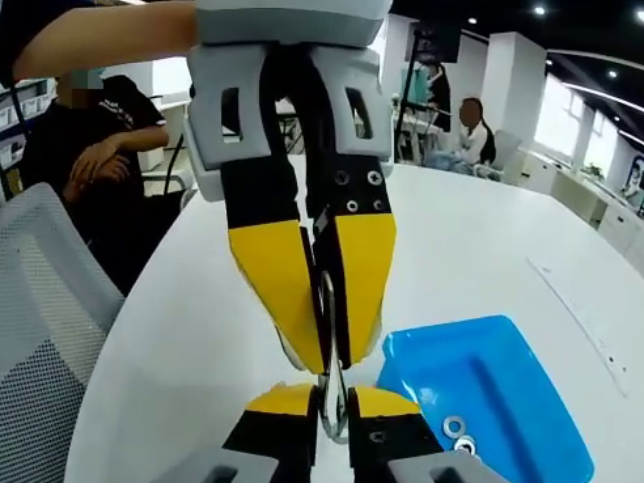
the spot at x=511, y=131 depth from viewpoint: 311 cm.
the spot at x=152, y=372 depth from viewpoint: 18 cm.
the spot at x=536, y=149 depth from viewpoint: 331 cm.
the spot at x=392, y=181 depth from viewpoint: 62 cm.
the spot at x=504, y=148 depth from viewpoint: 190 cm.
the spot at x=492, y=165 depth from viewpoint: 196 cm.
